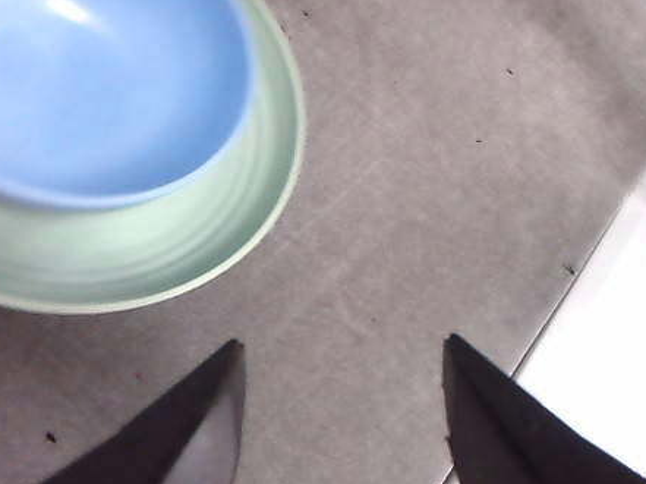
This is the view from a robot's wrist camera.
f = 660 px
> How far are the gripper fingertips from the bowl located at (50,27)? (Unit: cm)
23.1 cm from the fingertips.
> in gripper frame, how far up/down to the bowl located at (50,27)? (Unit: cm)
Move 3.9 cm up.
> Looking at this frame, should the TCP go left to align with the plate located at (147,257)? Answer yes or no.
yes
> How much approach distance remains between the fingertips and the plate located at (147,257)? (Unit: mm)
Estimated 148 mm.
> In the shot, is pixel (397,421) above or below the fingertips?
Pixel (397,421) appears below the fingertips in the shot.
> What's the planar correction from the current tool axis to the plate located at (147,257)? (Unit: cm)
You'd move 8.5 cm left and 5.1 cm down.
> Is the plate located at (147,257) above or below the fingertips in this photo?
In the photo, the plate located at (147,257) is above the fingertips.
